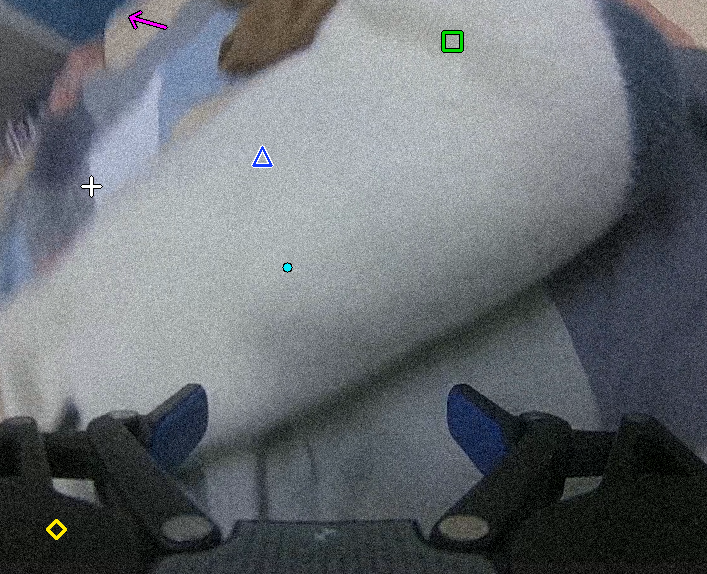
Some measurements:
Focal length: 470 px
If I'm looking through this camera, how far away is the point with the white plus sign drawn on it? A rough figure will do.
Its depth is about 23 inches.

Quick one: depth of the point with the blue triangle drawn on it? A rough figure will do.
Close to 8 inches.

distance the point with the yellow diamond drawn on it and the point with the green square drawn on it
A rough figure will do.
About 7 inches.

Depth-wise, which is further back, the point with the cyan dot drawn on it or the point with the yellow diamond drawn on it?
The farther one is the point with the cyan dot drawn on it.

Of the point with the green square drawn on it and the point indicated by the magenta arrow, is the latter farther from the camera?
yes

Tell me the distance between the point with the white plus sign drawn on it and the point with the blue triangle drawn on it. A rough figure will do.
Just about 20 inches.

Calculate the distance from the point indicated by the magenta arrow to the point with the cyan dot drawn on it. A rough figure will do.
They're about 32 inches apart.

